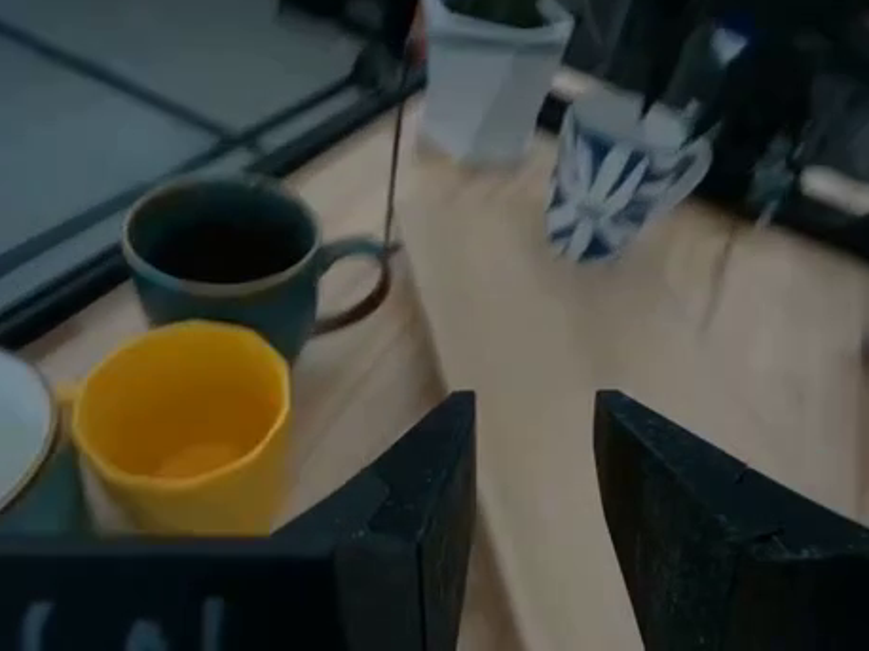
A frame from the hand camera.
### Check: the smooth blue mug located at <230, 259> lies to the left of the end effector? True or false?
true

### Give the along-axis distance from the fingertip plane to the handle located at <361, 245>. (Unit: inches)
9.6in

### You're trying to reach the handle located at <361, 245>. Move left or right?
left

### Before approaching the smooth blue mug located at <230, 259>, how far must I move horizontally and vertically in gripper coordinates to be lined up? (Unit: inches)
6.5in to the left, 1.5in down

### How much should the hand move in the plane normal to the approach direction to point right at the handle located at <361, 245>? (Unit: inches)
3.2in to the left, 1.0in down

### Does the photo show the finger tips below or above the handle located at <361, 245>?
below

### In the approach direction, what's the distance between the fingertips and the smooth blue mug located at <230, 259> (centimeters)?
25.9cm

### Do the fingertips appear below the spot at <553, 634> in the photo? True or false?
false

